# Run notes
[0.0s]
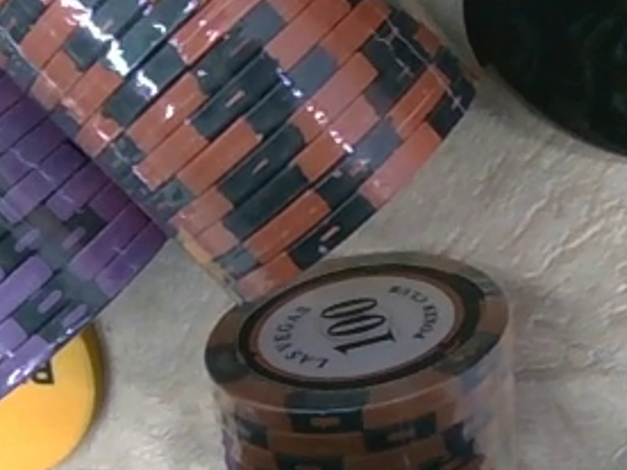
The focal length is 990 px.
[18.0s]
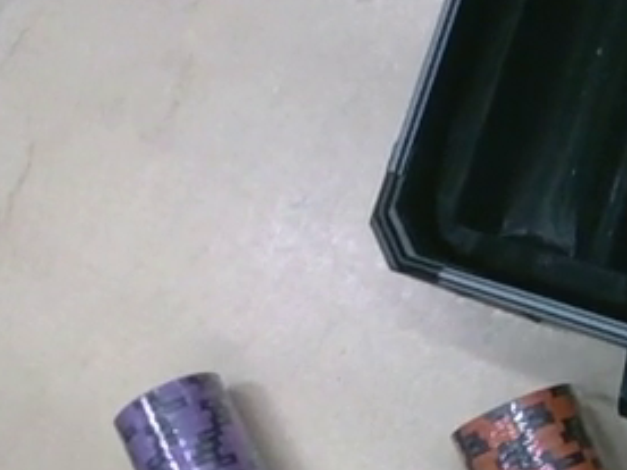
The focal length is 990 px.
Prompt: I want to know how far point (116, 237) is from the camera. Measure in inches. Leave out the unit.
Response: 15.6

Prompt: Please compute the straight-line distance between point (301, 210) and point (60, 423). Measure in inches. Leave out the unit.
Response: 5.2

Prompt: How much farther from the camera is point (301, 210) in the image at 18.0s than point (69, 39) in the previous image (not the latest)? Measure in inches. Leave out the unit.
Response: 10.3

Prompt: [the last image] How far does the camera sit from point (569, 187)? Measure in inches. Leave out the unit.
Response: 11.9

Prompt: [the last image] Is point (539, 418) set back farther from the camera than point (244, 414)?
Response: no

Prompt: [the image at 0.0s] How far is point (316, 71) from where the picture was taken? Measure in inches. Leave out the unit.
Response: 3.9

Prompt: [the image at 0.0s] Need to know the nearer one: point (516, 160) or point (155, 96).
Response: point (155, 96)

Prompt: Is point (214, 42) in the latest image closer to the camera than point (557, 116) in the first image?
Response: no

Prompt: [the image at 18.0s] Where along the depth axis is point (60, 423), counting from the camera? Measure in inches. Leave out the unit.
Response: 15.5

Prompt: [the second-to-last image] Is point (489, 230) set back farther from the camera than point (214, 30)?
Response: yes

